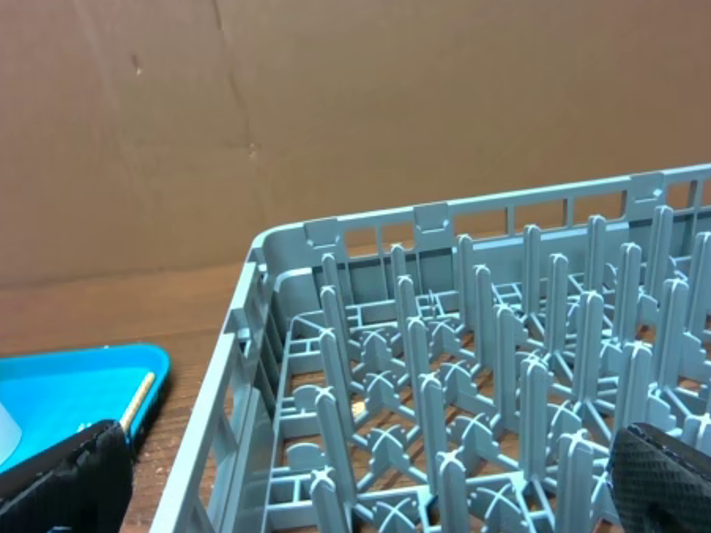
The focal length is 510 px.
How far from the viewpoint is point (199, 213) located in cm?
62.4

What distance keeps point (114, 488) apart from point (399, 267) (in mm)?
360

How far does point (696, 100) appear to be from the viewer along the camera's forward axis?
1.785 feet

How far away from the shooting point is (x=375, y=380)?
13.64 inches

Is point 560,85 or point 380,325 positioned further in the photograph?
point 560,85

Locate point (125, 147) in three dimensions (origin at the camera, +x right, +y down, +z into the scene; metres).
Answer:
(-0.263, -0.136, 0.590)

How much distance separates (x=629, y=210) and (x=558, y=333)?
14.9 cm

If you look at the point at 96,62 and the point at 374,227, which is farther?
the point at 96,62

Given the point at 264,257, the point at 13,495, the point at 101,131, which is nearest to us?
the point at 13,495

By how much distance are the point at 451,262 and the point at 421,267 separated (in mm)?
27

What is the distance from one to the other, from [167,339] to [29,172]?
0.29 metres

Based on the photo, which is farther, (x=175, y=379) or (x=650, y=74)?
(x=650, y=74)

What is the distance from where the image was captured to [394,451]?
297 millimetres

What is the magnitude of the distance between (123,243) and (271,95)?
26.8cm

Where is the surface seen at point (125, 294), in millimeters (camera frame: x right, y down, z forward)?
(-272, 33, 613)

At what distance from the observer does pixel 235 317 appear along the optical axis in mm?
322

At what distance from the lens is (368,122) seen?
0.57m

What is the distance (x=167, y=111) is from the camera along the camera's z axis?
0.57 metres

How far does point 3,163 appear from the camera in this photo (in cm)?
60.3

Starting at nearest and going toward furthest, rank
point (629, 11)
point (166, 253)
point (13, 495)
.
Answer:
1. point (13, 495)
2. point (629, 11)
3. point (166, 253)

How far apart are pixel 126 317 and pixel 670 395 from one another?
0.51 meters

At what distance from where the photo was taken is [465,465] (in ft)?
1.00

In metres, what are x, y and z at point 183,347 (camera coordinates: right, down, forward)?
(-0.161, 0.076, 0.485)
